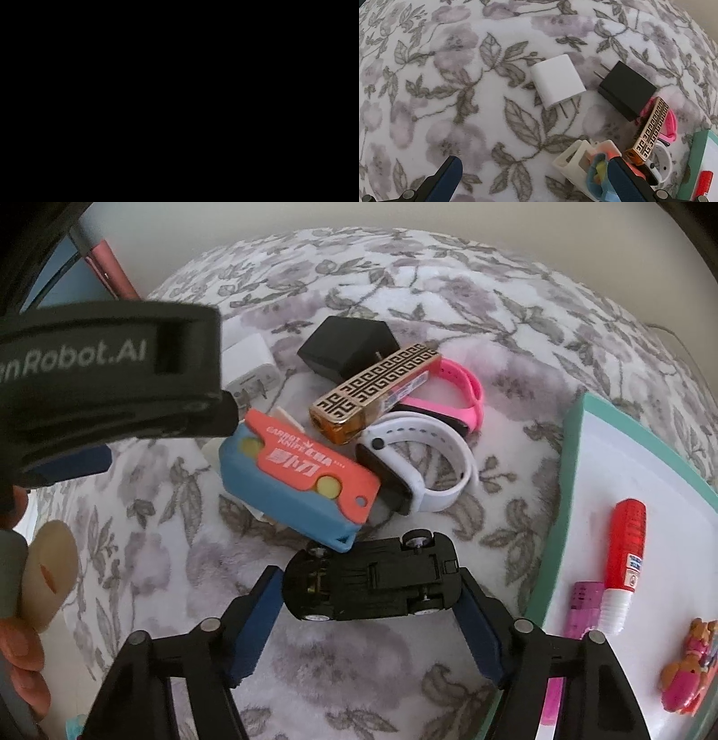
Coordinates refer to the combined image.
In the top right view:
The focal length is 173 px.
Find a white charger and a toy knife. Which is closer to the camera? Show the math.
White charger: at (557, 84), depth ≈ 15.3 cm
Toy knife: at (602, 176), depth ≈ 11.9 cm
Depths: 11.9 < 15.3
Closer: toy knife
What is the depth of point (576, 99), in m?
0.176
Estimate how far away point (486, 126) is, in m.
0.167
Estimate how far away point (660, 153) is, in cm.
15.5
